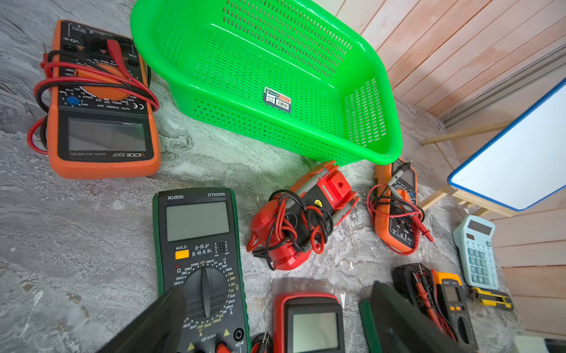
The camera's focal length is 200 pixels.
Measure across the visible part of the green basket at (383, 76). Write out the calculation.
Actual size ≈ 37.2 cm
Opposite edges: (130, 17), (395, 108)
Size in the image = √((395 - 130)² + (108 - 17)²) = 280 px
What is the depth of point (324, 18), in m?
0.34
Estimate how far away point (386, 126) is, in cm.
32.9
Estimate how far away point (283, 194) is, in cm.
23.4
